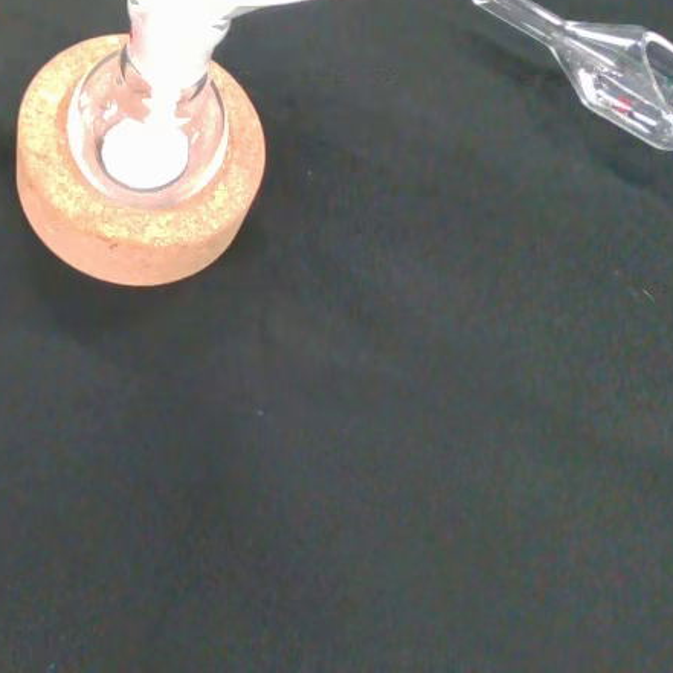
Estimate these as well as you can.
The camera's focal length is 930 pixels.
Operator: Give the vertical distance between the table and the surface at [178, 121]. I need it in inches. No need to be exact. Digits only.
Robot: 2
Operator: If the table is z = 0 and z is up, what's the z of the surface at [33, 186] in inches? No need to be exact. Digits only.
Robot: 1
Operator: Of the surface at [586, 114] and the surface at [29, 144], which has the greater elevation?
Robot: surface at [29, 144]
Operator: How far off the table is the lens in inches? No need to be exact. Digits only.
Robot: 11
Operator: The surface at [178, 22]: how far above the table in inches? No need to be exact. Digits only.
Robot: 4
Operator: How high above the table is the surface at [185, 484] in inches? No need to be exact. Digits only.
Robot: 0
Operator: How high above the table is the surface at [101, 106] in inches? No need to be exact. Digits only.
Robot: 2
